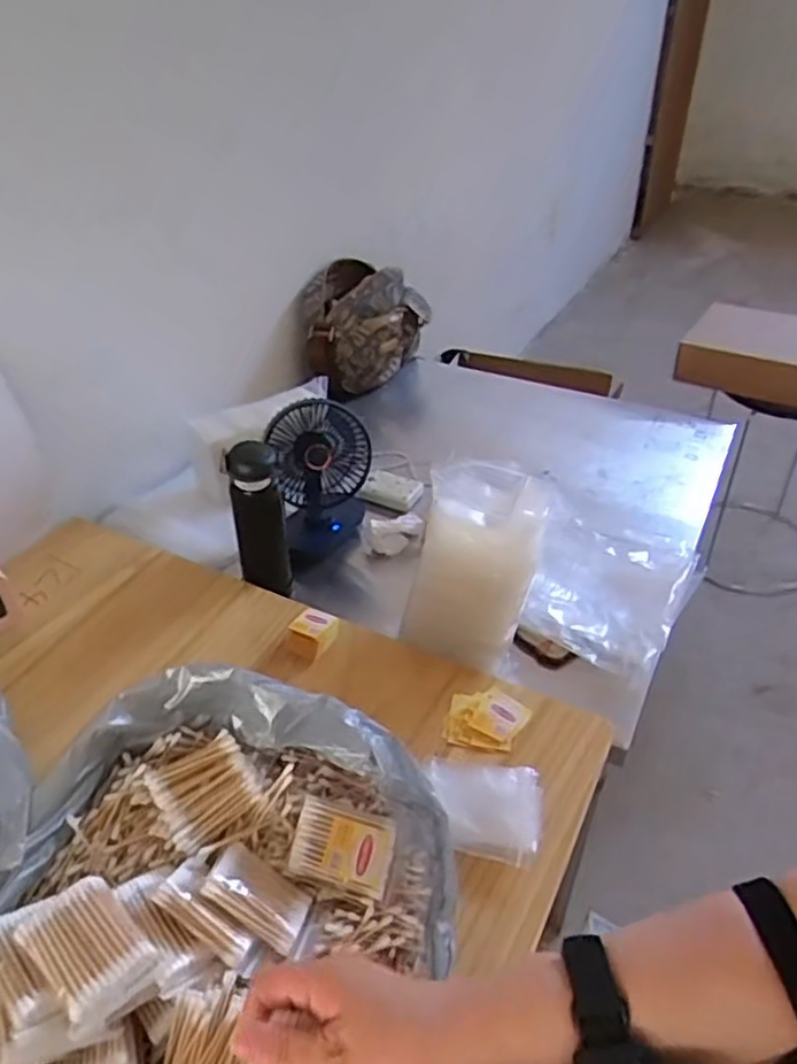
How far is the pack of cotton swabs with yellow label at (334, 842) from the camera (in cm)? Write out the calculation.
Edge pixels: (294, 833), (391, 863)
Real size: about 7.6 cm
Apparent size = sqrt((391 - 294)^2 + (863 - 833)^2) = 102 px
Focal length: about 750 px
Depth = focal length * real size / apparent size = 750 * 7.6 / 102 = 55.9 cm
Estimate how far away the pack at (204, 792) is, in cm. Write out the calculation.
Edge pixels: (159, 818), (252, 767)
Real size: about 8.2 cm
Apparent size = sqrt((252 - 159)^2 + (818 - 767)^2) = 106 px
Depth = focal length * real size / apparent size = 750 * 8.2 / 106 = 58.0 cm
